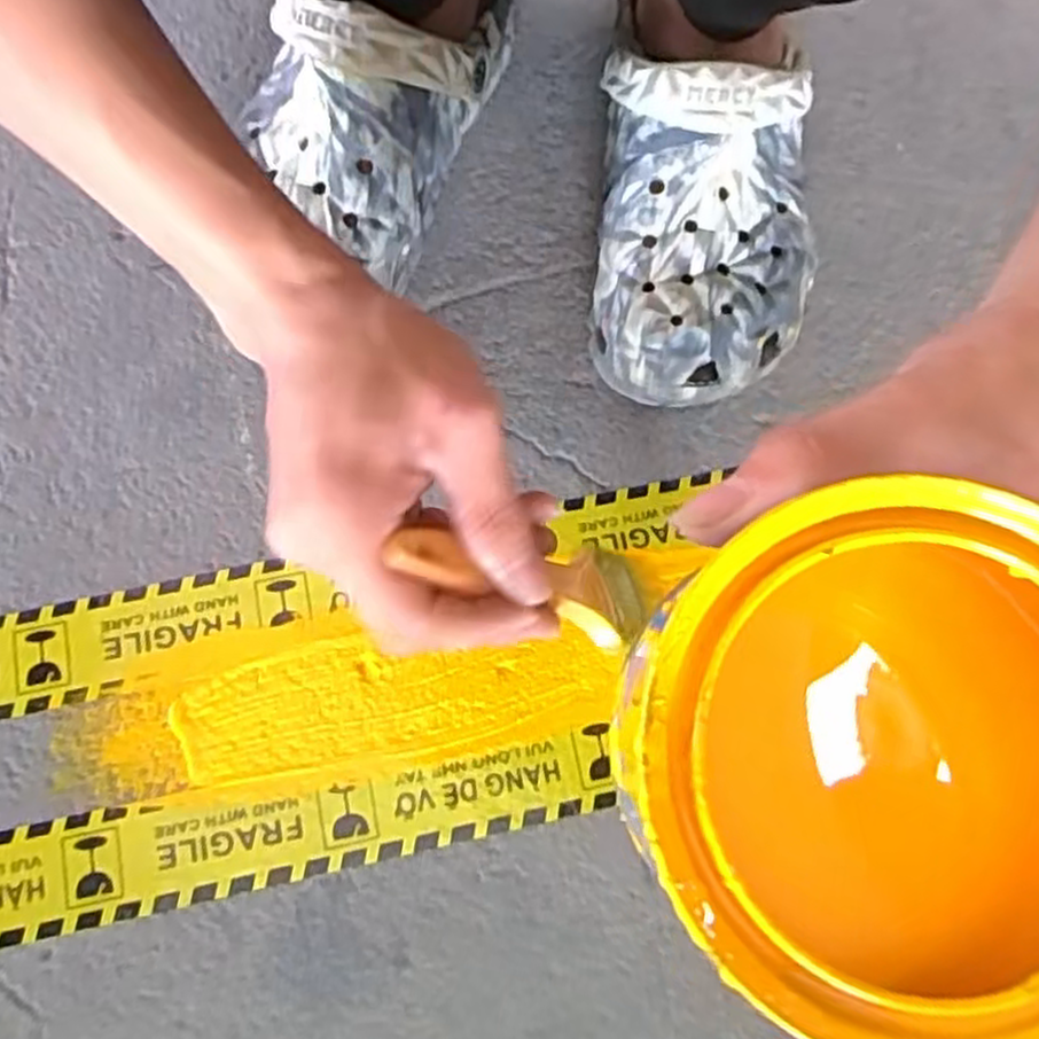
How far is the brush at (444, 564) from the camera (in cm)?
30.8
